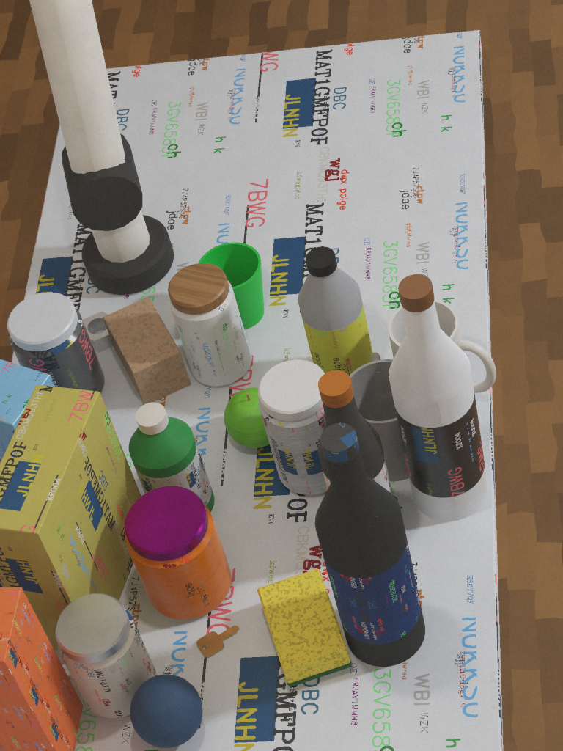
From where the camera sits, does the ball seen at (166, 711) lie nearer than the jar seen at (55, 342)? Yep
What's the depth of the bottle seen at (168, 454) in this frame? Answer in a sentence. The bottle seen at (168, 454) appears at a camera distance of 1.69 metres.
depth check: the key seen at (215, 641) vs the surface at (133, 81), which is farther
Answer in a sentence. Seen from the camera, of the key seen at (215, 641) and the surface at (133, 81) the further one is the surface at (133, 81).
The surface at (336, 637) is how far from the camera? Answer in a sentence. In this image, the depth of the surface at (336, 637) is roughly 1.62 metres.
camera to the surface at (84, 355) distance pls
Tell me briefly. The depth of the surface at (84, 355) is 1.85 metres.
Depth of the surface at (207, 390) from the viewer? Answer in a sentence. The estimated depth of the surface at (207, 390) from the camera is 1.89 metres.
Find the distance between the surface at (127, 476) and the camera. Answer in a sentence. The camera's distance to the surface at (127, 476) comes out to 1.71 metres.
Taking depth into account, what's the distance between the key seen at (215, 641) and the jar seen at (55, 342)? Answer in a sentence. The segment joining the key seen at (215, 641) and the jar seen at (55, 342) has a length of 0.37 metres.
